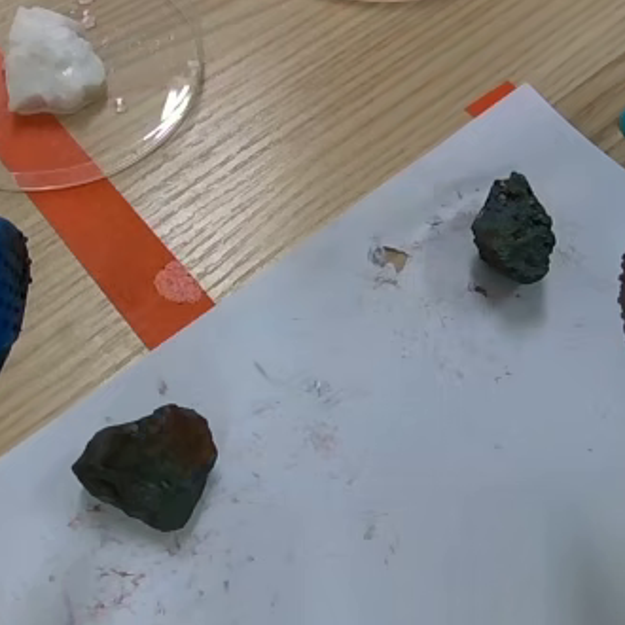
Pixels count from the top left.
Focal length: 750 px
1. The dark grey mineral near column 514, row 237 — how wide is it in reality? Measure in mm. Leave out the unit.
19
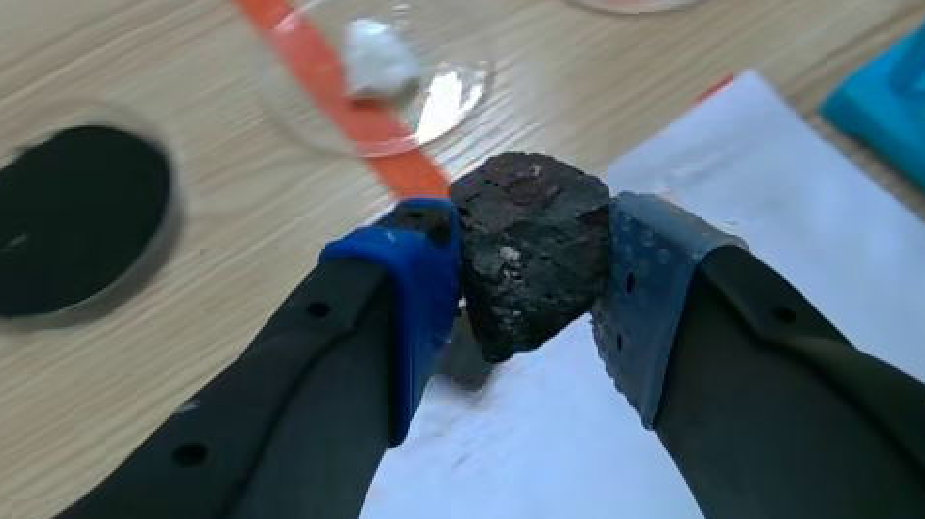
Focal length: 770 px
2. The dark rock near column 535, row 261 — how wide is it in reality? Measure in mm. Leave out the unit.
23
